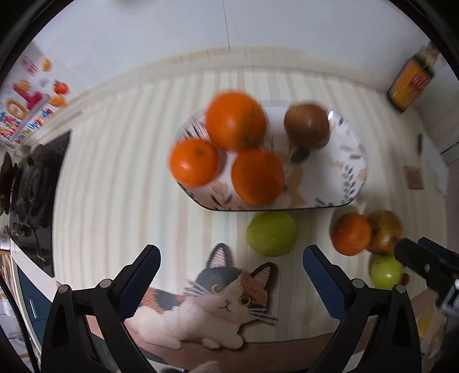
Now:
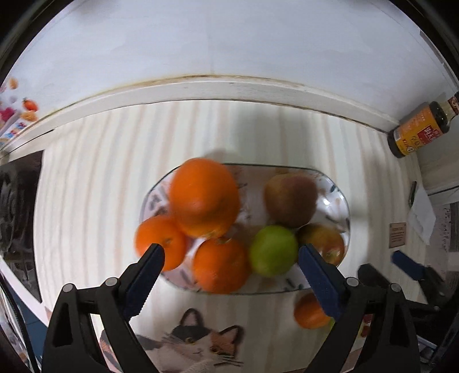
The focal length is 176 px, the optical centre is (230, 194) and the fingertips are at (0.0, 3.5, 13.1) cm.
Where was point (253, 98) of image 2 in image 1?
[264, 65]
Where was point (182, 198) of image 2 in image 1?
[216, 116]
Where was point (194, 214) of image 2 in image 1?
[227, 126]
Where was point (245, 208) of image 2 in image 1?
[268, 137]
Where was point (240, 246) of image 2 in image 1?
[271, 155]
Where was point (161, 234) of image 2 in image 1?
[196, 146]
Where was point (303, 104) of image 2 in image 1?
[306, 68]
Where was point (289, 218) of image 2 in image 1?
[309, 139]
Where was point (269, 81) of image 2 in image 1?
[275, 50]
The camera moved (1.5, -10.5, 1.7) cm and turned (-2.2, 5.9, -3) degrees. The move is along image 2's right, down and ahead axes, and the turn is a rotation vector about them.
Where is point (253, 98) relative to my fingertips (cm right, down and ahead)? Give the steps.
Match in image 1: (264, 65)
Lens distortion: too large to triangulate
Depth by eye ~ 25.6 cm
Right of the camera ~ 3.7 cm
Down from the camera ~ -15.8 cm
Offset = (right, down, depth) - fingertips = (3.7, -15.8, 25.6) - (0.0, 3.5, 13.1) = (3.7, -19.3, 12.5) cm
Is that point where the fingertips would close? no
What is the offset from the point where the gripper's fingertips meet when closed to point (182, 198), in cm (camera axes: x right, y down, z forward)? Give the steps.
Match in image 1: (216, 116)
Lens distortion: too large to triangulate
Depth by eye ~ 15.5 cm
Right of the camera ~ -4.4 cm
Down from the camera ~ 0.4 cm
Offset = (right, down, depth) - fingertips = (-4.4, 0.4, 15.5) - (0.0, 3.5, 13.1) = (-4.4, -3.1, 2.4) cm
Is that point where the fingertips would close? no
